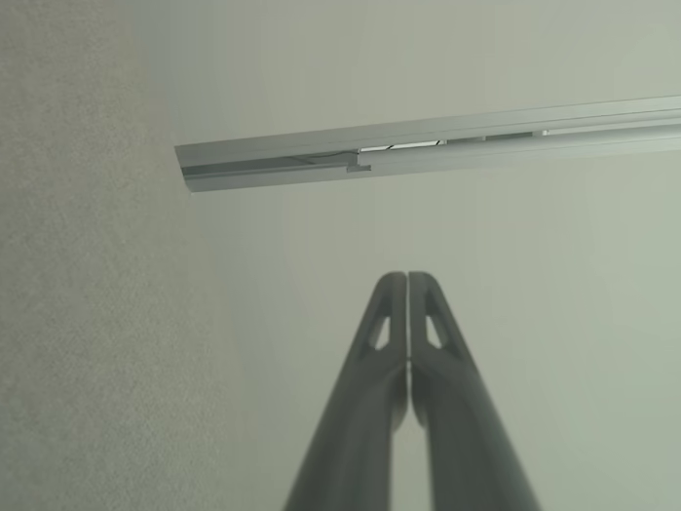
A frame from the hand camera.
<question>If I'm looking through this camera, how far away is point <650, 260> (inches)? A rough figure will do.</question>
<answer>28 inches.</answer>
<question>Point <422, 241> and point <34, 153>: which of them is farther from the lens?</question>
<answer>Point <422, 241>.</answer>
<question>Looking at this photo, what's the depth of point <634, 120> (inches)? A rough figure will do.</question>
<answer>25 inches.</answer>
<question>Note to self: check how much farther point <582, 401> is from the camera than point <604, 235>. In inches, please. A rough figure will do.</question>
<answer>5 inches.</answer>
